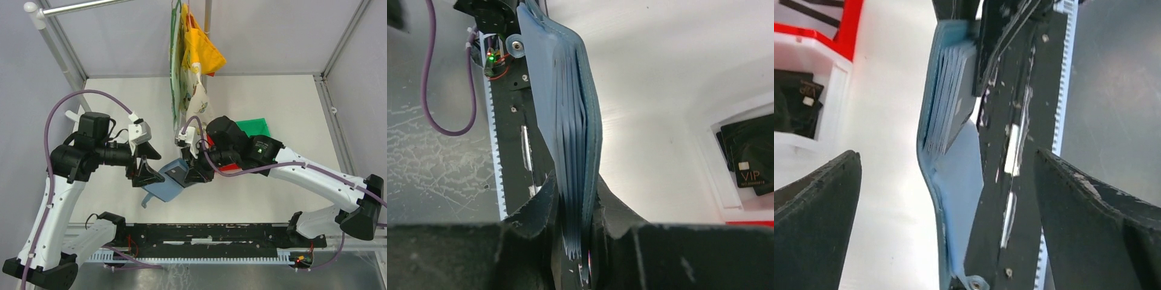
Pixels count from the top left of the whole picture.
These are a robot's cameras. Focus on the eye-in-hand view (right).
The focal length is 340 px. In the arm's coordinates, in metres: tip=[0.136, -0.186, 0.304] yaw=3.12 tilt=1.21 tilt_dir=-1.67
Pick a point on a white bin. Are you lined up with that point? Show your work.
White bin: at (835, 94)
Where the gripper would land, going straight down: (935, 168)
Error right in the image ≈ -0.089 m
Error up in the image ≈ 0.122 m
Image right, in the arm's axes = (cos(yaw), sin(yaw)) = (cos(3.12), sin(3.12)) = (-1.000, 0.022)
Image up, in the arm's axes = (-sin(yaw), cos(yaw)) = (-0.022, -1.000)
Move = error right × image right + error up × image up = -0.089 × (-1.000, 0.022) + 0.122 × (-0.022, -1.000) = (0.086, -0.124) m
New position = tip + move = (0.136, -0.186) + (0.086, -0.124) = (0.222, -0.310) m
Distance to move = √(0.086² + (-0.124)²) = 0.151 m
Lined up (within 0.02 m)? 0.151 ≥ 0.02, so no
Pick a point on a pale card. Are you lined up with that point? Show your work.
Pale card: at (797, 4)
Where the gripper would land, going straight down: (935, 168)
Error right in the image ≈ -0.155 m
Error up in the image ≈ 0.259 m
Image right, in the arm's axes = (cos(yaw), sin(yaw)) = (cos(3.12), sin(3.12)) = (-1.000, 0.022)
Image up, in the arm's axes = (-sin(yaw), cos(yaw)) = (-0.022, -1.000)
Move = error right × image right + error up × image up = -0.155 × (-1.000, 0.022) + 0.259 × (-0.022, -1.000) = (0.149, -0.262) m
New position = tip + move = (0.136, -0.186) + (0.149, -0.262) = (0.285, -0.448) m
Distance to move = √(0.149² + (-0.262)²) = 0.301 m
Lined up (within 0.02 m)? 0.301 ≥ 0.02, so no
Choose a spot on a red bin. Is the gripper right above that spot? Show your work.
Red bin: at (848, 12)
Where the gripper would land, going straight down: (935, 168)
Error right in the image ≈ -0.082 m
Error up in the image ≈ 0.232 m
Image right, in the arm's axes = (cos(yaw), sin(yaw)) = (cos(3.12), sin(3.12)) = (-1.000, 0.022)
Image up, in the arm's axes = (-sin(yaw), cos(yaw)) = (-0.022, -1.000)
Move = error right × image right + error up × image up = -0.082 × (-1.000, 0.022) + 0.232 × (-0.022, -1.000) = (0.077, -0.234) m
New position = tip + move = (0.136, -0.186) + (0.077, -0.234) = (0.213, -0.420) m
Distance to move = √(0.077² + (-0.234)²) = 0.246 m
Lined up (within 0.02 m)? 0.246 ≥ 0.02, so no
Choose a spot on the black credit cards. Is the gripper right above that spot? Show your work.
Black credit cards: at (774, 102)
Where the gripper would land, going straight down: (935, 168)
Error right in the image ≈ -0.164 m
Error up in the image ≈ 0.116 m
Image right, in the arm's axes = (cos(yaw), sin(yaw)) = (cos(3.12), sin(3.12)) = (-1.000, 0.022)
Image up, in the arm's axes = (-sin(yaw), cos(yaw)) = (-0.022, -1.000)
Move = error right × image right + error up × image up = -0.164 × (-1.000, 0.022) + 0.116 × (-0.022, -1.000) = (0.161, -0.120) m
New position = tip + move = (0.136, -0.186) + (0.161, -0.120) = (0.297, -0.306) m
Distance to move = √(0.161² + (-0.120)²) = 0.201 m
Lined up (within 0.02 m)? 0.201 ≥ 0.02, so no
